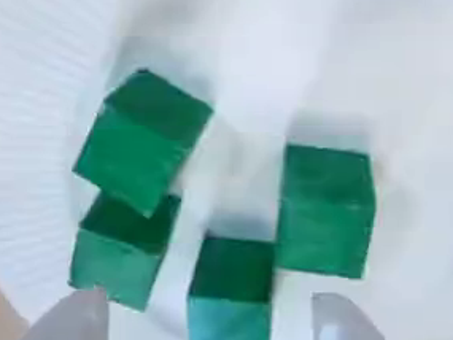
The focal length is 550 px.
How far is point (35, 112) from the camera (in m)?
0.145
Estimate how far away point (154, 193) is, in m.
0.123
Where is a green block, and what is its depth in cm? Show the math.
Location: (148, 126)
Opposite edges: (109, 192), (172, 85)
Apparent size = sqrt((172 - 109)**2 + (192 - 85)**2) = 124 px
Real size ~ 2.9 cm
Distance = focal length * real size / apparent size = 550 * 2.9 / 124 = 12.9 cm
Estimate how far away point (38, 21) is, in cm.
13.1
